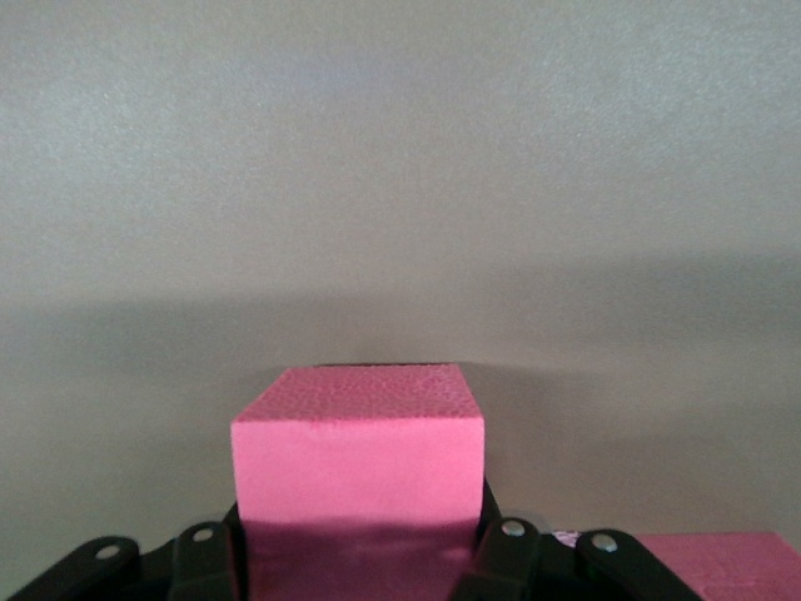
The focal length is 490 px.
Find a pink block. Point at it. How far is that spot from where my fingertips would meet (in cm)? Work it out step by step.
Where the fingertips would meet: pixel (371, 478), depth ≈ 16.4 cm
Pink block: pixel (359, 460), depth ≈ 11.1 cm
Ahead = object depth - fingertip depth = 11.1 - 16.4 = -5.3 cm
Right of the fingertips ≈ 0.1 cm
Down from the fingertips ≈ -2.4 cm
Distance = sqrt(ahead^2 + right^2 + down^2) = sqrt((-5.3)^2 + 0.1^2 + (-2.4)^2) = 5.8 cm
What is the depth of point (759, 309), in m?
0.17
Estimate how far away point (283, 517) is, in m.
0.11
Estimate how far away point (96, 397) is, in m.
0.20
